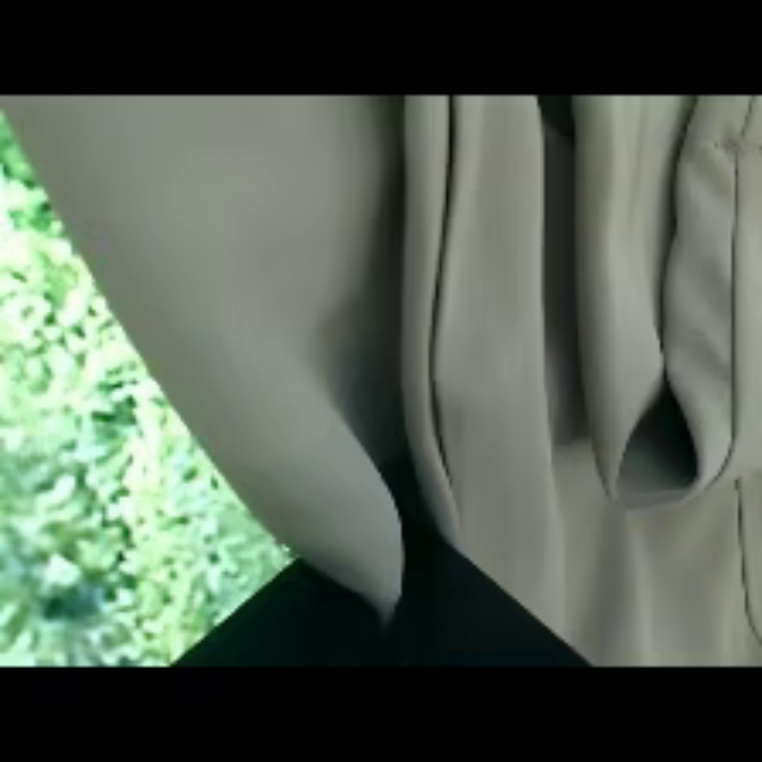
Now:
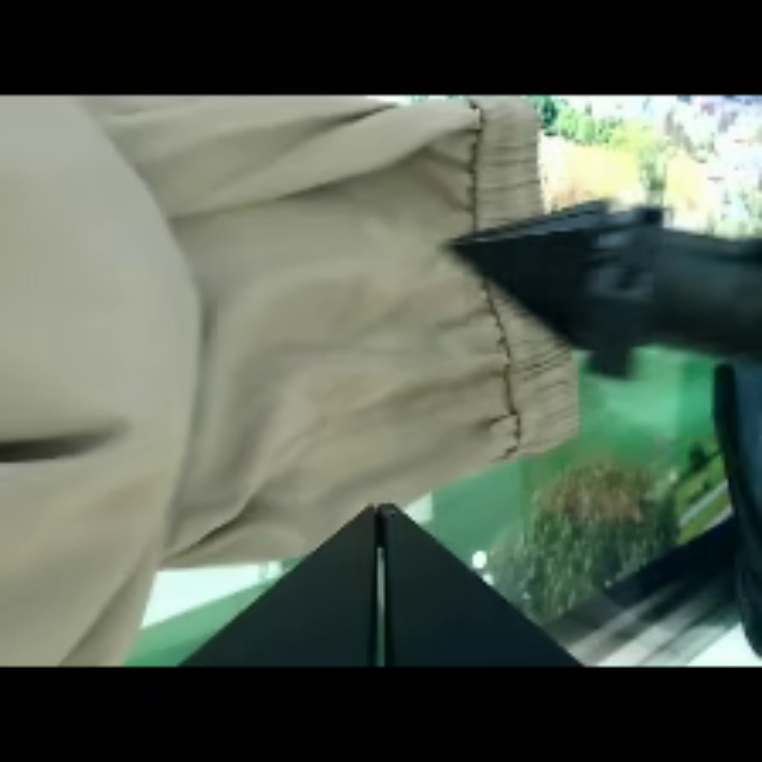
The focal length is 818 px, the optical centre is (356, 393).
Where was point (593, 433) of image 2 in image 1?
out of view
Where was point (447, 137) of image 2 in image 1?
out of view
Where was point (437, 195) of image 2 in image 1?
out of view
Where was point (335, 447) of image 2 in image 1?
out of view
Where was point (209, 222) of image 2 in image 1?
out of view
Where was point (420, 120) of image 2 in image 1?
out of view
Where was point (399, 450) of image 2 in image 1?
out of view
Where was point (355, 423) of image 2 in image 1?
out of view
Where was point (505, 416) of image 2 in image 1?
out of view
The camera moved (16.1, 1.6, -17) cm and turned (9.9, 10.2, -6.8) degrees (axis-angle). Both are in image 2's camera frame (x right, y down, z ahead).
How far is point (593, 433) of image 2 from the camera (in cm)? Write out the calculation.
Same point in image 1: out of view, so can't triangulate
Depth ≈ 63.5 cm
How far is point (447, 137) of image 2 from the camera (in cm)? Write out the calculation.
Same point in image 1: out of view, so can't triangulate
Depth ≈ 48.2 cm
